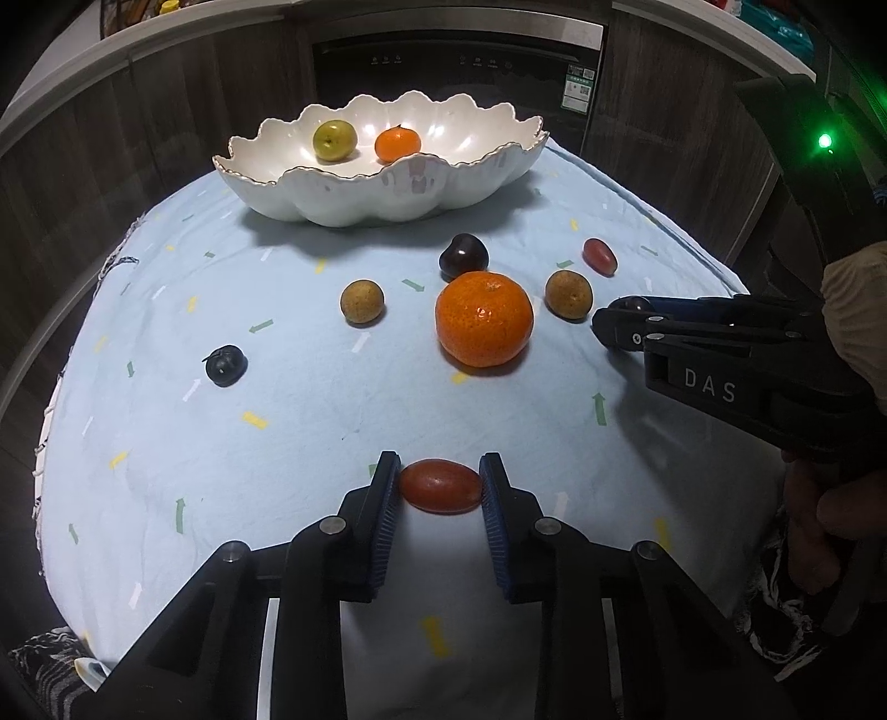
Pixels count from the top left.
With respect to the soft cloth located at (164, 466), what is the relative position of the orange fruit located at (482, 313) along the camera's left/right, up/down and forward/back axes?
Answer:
0.147 m right / 0.067 m up / 0.015 m forward
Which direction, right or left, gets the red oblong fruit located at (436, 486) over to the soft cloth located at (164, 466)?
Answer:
left
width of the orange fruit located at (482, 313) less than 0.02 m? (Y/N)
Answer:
N
